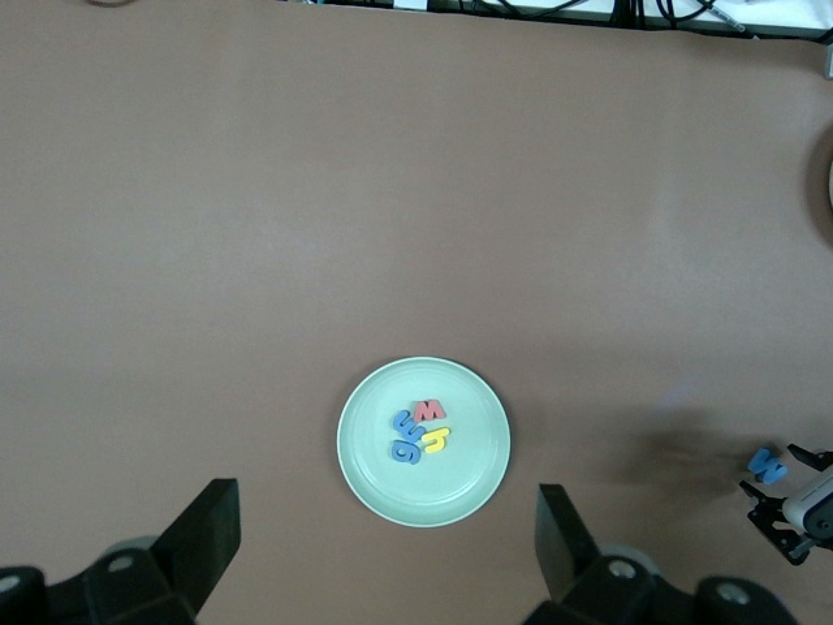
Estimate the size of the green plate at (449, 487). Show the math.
Real size ≈ 20.1 cm
Opposite edges: (336, 442), (510, 442)
Size in the image = 510 - 336 = 174 px
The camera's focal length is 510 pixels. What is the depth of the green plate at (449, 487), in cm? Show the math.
Depth = focal length * real size / size in the image = 510 * 20.1 / 174 = 58.9 cm
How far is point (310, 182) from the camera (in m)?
0.595
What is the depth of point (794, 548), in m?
0.448
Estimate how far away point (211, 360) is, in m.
0.605
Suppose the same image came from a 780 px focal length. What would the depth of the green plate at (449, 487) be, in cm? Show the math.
Depth = focal length * real size / size in the image = 780 * 20.1 / 174 = 90.1 cm
